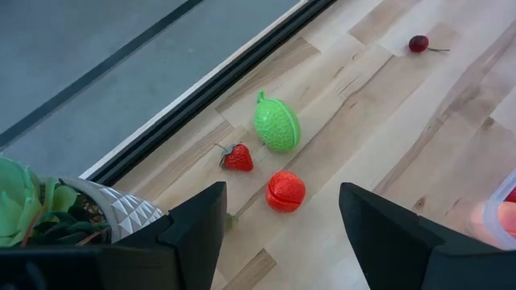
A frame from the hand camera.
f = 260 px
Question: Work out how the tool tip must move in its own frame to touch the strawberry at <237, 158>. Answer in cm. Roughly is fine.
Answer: You'd move 4 cm to the left, 6 cm down and 18 cm forward.

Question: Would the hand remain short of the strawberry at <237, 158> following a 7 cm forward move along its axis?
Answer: Yes

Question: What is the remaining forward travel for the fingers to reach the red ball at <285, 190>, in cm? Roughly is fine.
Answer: About 15 cm along the axis.

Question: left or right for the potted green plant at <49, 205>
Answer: Left!

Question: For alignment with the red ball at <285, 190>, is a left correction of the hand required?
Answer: No

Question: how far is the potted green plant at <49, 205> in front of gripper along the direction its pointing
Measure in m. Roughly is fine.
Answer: 0.05 m along the approach axis.

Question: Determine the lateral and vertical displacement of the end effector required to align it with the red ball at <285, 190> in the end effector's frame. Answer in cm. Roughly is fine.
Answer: The sideways and vertical offset from the gripper's axis to the red ball at <285, 190> is 2 cm to the right and 8 cm down.

